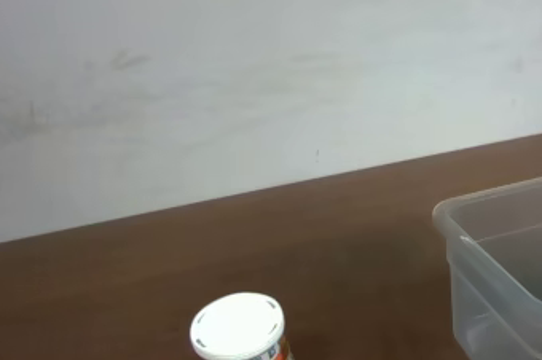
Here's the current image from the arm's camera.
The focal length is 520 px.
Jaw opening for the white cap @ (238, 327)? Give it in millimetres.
32
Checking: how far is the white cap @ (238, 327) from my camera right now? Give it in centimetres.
18.2
